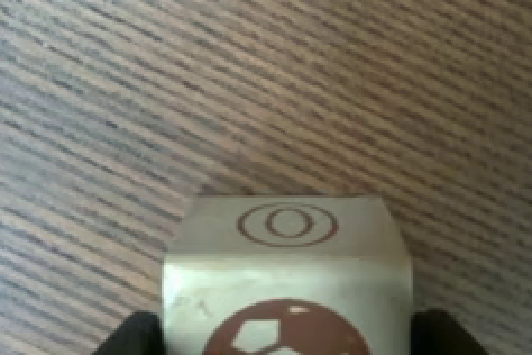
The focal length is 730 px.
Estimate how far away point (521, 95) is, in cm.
11.5
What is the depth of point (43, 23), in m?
0.114
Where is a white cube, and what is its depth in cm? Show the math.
Position in the image: (288, 266)
Edges: (164, 338), (407, 338)
Apparent size = 407 − 164 = 243 px
Actual size ≈ 2.9 cm
Distance from the camera = focal length × actual size / apparent size = 730 × 2.9 / 243 = 8.7 cm
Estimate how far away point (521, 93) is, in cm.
11.5
